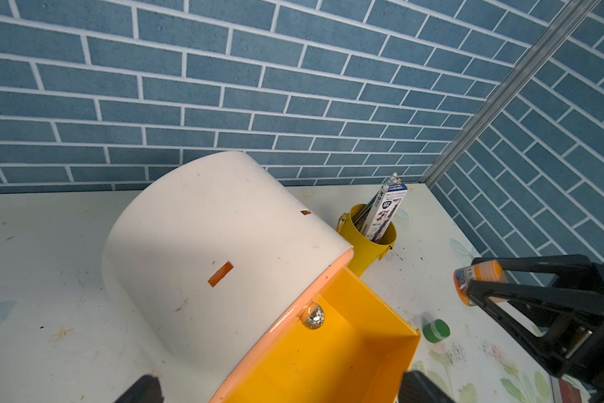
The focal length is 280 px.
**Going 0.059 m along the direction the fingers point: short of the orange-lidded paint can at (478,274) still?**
yes

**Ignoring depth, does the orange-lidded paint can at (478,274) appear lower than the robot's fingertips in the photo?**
no

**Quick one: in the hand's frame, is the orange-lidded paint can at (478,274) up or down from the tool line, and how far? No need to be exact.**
down 0.07 m

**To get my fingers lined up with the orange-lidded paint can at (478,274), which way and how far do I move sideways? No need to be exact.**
right 0.18 m

